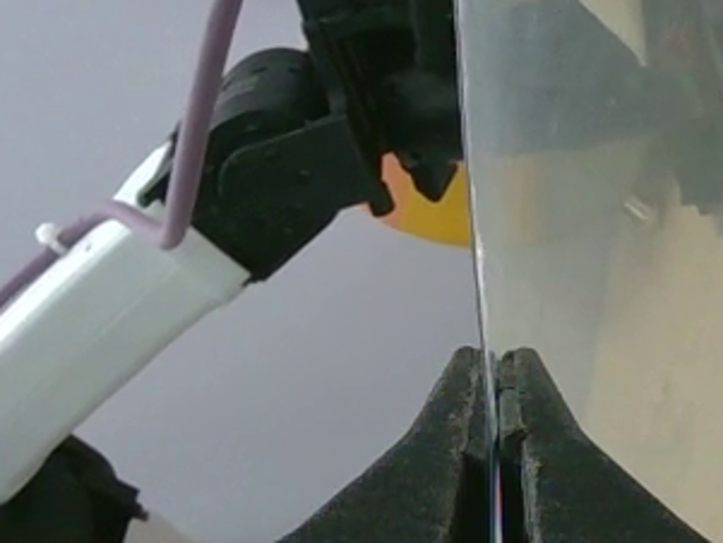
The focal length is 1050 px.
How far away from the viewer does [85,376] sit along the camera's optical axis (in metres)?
0.45

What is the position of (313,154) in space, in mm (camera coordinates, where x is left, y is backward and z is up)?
(16, -385, 42)

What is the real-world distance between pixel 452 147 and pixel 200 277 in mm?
111

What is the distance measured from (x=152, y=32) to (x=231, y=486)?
37.1cm

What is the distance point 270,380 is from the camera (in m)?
0.87

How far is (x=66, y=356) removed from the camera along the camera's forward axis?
447 mm

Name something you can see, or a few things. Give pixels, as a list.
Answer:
- clear pane (625,104)

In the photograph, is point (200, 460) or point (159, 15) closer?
point (159, 15)

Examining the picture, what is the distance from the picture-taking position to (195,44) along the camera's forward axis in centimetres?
82.8

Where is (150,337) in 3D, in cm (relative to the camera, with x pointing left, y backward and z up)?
(8.4, -44.0, -2.7)

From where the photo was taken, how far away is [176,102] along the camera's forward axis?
837 millimetres

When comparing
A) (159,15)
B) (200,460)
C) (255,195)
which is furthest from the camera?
(200,460)

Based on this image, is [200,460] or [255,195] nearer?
[255,195]

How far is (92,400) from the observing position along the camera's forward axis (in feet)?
1.51

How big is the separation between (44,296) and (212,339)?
0.43m

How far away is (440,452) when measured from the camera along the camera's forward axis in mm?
101

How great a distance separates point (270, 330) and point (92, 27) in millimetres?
270

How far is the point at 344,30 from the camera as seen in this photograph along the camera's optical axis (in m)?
0.37
